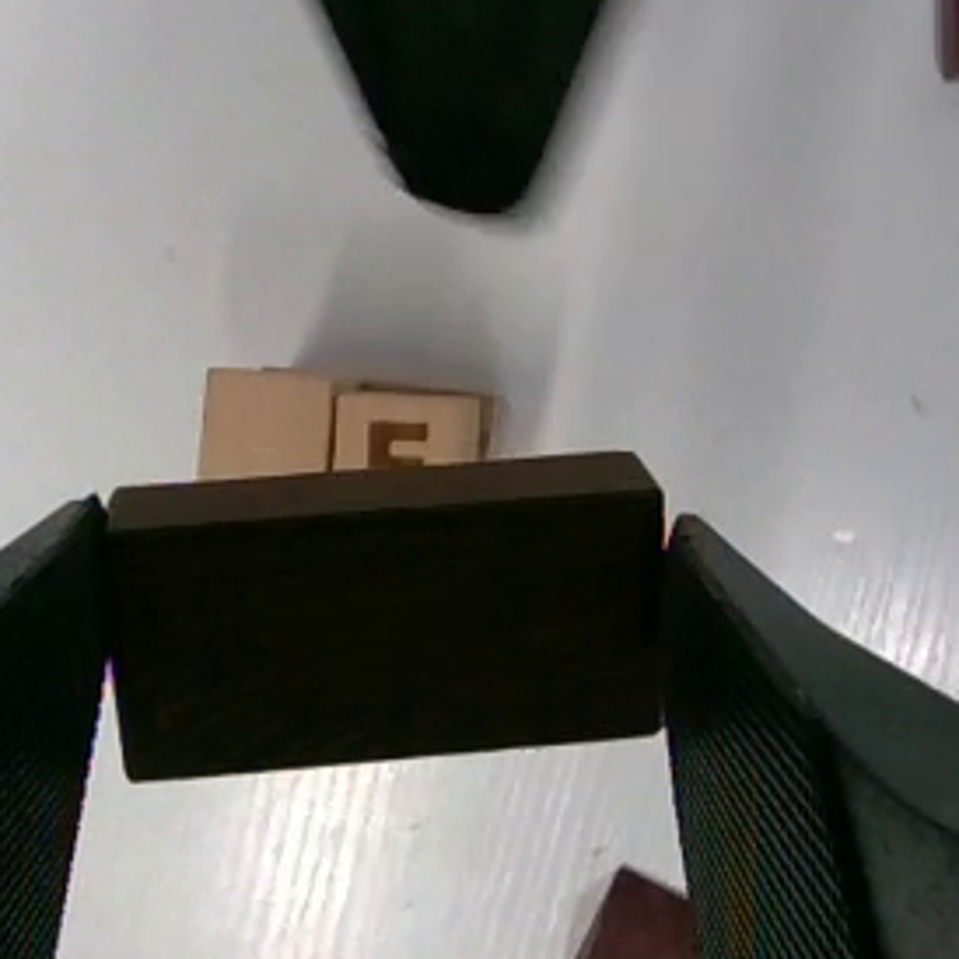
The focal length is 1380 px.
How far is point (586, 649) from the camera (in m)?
0.147
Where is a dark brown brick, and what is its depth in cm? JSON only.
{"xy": [383, 617], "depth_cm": 14.3}
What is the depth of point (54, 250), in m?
0.396
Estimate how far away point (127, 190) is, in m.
0.393
